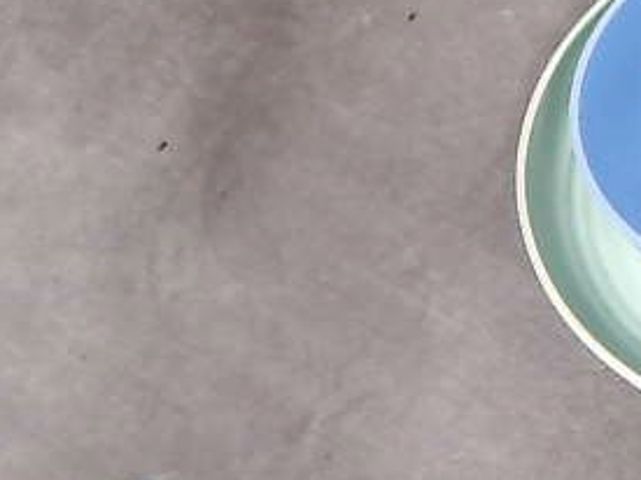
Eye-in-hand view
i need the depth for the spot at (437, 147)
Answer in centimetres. ~41.5 centimetres
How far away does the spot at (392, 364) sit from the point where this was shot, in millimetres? ~381 millimetres
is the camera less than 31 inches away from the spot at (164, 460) Yes
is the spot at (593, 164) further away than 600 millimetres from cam No
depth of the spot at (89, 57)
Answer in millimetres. ~508 millimetres
